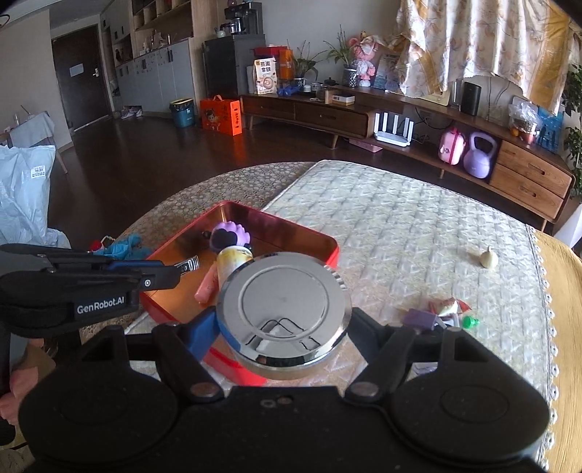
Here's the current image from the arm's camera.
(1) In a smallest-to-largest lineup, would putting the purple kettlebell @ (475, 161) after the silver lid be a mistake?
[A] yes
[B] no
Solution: [B]
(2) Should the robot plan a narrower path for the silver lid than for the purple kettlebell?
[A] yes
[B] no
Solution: [A]
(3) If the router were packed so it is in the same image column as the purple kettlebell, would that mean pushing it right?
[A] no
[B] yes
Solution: [B]
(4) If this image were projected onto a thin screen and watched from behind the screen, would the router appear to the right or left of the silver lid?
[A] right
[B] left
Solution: [B]
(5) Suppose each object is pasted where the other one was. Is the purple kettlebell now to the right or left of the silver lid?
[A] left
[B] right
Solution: [A]
